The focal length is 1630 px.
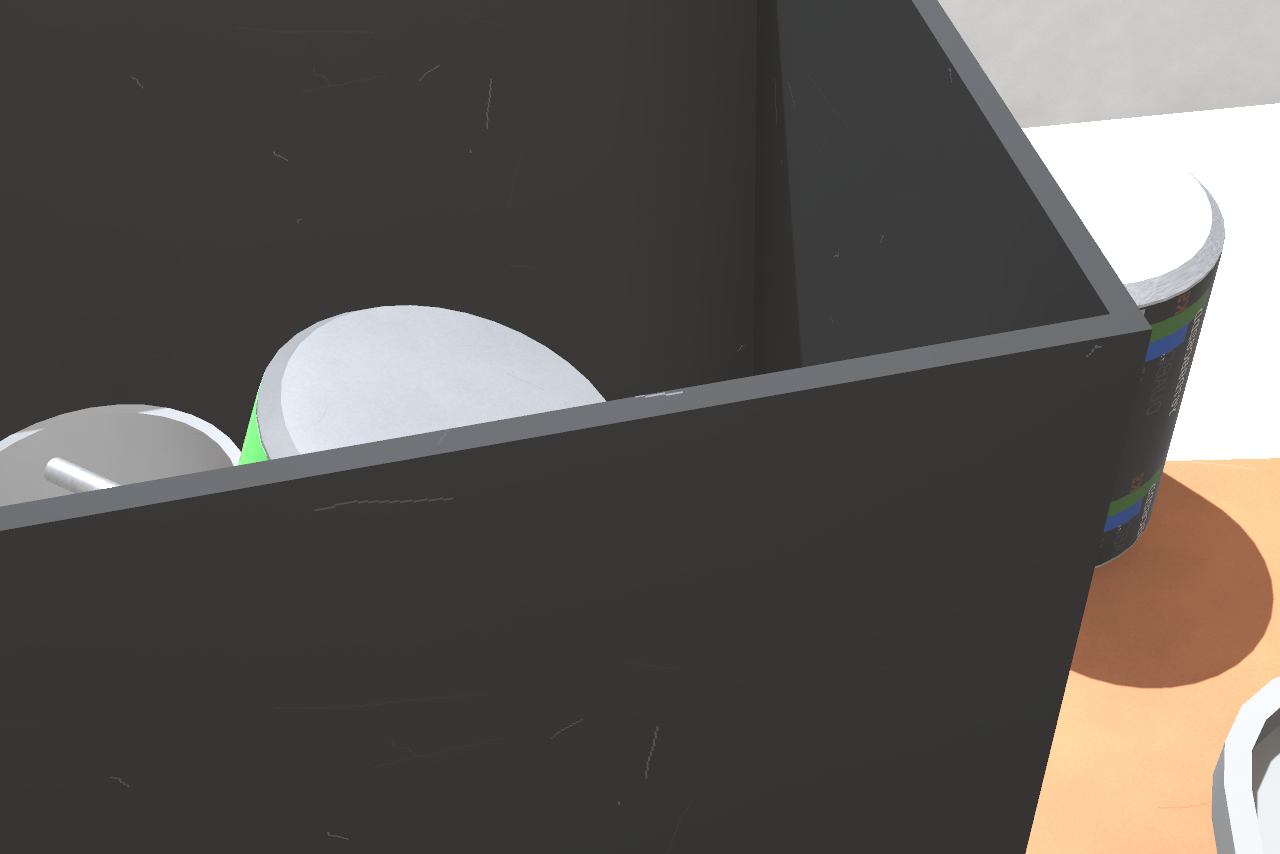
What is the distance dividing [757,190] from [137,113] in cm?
16.0

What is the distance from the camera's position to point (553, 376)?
370 mm

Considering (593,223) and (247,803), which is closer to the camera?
(247,803)

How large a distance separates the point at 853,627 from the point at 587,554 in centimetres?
5.0

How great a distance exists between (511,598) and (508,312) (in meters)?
0.23

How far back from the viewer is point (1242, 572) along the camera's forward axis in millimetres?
472

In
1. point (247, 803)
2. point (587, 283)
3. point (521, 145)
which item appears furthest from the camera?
point (587, 283)

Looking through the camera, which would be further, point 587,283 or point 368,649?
point 587,283

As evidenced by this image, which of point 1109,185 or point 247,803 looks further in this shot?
point 1109,185

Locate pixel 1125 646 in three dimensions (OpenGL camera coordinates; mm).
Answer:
(136, -61, -455)

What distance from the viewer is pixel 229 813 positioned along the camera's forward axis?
25.7 cm

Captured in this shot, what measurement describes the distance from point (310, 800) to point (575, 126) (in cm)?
21.1

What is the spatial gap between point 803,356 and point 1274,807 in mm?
166

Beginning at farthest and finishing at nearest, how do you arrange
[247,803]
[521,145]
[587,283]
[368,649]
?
[587,283]
[521,145]
[247,803]
[368,649]

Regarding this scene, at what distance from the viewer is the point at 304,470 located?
0.21 metres

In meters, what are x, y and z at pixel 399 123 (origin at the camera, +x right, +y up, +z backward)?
(-0.060, 0.075, -0.404)

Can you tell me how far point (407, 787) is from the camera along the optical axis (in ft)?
0.86

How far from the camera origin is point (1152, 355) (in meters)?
0.41

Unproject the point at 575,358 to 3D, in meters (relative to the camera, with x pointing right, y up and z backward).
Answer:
(-0.019, 0.020, -0.471)

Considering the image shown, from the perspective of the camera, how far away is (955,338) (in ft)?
0.96

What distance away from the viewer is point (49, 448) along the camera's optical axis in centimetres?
39.7

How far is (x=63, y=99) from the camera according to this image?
1.251 feet

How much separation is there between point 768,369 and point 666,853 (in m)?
0.20
